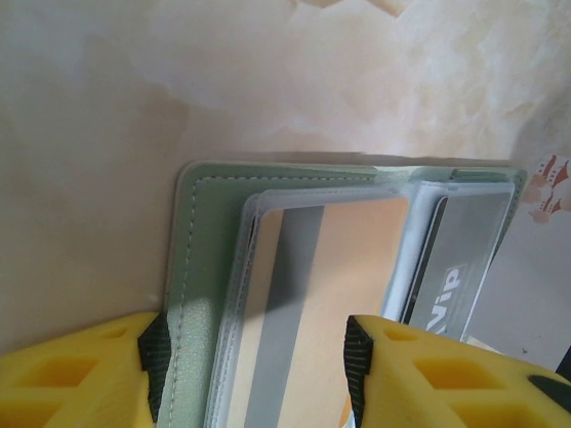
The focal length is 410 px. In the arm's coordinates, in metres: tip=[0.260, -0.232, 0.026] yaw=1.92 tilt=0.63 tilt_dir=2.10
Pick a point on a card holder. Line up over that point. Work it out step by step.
Card holder: pixel (201, 244)
Going straight down, the gripper lands at: (249, 325)
Error right in the picture ≈ -0.008 m
Error up in the picture ≈ 0.021 m
Picture right, in the arm's axes = (cos(yaw), sin(yaw)) = (cos(1.92), sin(1.92)) = (-0.342, 0.940)
Picture up, in the arm's axes = (-sin(yaw), cos(yaw)) = (-0.940, -0.342)
Move = error right × picture right + error up × picture up = -0.008 × (-0.342, 0.940) + 0.021 × (-0.940, -0.342) = (-0.017, -0.015) m
Goal = tip + move = (0.260, -0.232) + (-0.017, -0.015) = (0.243, -0.247) m
Distance to move = √((-0.017)² + (-0.015)²) = 0.023 m
Already lined up (within 0.02 m)? 0.023 ≥ 0.02, so no
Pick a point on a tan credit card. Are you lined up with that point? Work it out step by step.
Tan credit card: pixel (342, 274)
Going straight down, the gripper lands at: (249, 325)
Error right in the picture ≈ 0.030 m
Error up in the picture ≈ 0.004 m
Picture right, in the arm's axes = (cos(yaw), sin(yaw)) = (cos(1.92), sin(1.92)) = (-0.342, 0.940)
Picture up, in the arm's axes = (-sin(yaw), cos(yaw)) = (-0.940, -0.342)
Move = error right × picture right + error up × picture up = 0.030 × (-0.342, 0.940) + 0.004 × (-0.940, -0.342) = (-0.014, 0.027) m
Goal = tip + move = (0.260, -0.232) + (-0.014, 0.027) = (0.246, -0.205) m
Distance to move = √((-0.014)² + 0.027²) = 0.030 m
Lined up (within 0.02 m)? 0.030 ≥ 0.02, so no
